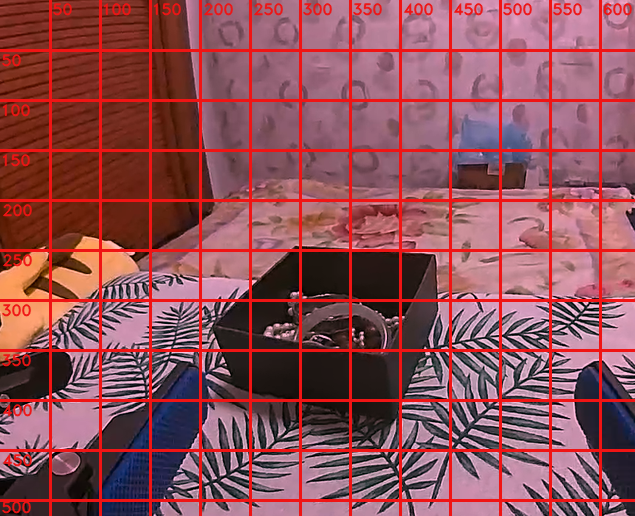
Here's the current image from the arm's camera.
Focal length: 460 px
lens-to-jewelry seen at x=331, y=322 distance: 0.34 meters
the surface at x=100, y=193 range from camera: 1.13 meters
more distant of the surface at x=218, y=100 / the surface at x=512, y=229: The surface at x=218, y=100
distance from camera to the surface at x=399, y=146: 2.14 meters
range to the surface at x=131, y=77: 1.19 meters
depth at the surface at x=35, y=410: 0.33 meters
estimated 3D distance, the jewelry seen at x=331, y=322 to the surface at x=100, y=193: 1.01 meters
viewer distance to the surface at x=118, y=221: 1.20 meters
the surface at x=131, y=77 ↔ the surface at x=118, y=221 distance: 0.42 meters
